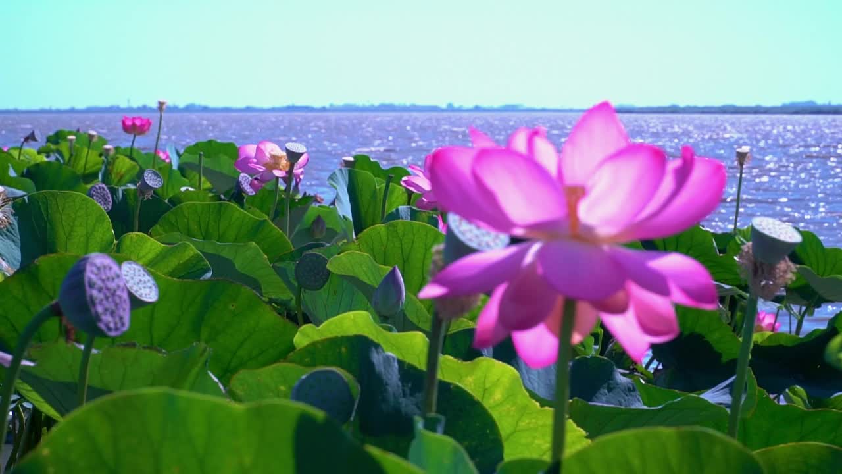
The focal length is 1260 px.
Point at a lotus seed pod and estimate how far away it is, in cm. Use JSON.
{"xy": [96, 296], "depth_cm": 111.9}
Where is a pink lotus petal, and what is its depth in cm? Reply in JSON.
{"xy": [477, 272], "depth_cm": 98.8}
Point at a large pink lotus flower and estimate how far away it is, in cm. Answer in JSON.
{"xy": [575, 234], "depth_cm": 103.3}
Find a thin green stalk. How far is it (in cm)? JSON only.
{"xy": [562, 382], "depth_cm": 103.8}
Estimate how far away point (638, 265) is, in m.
0.982
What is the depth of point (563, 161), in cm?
107.9
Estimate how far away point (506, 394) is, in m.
1.440
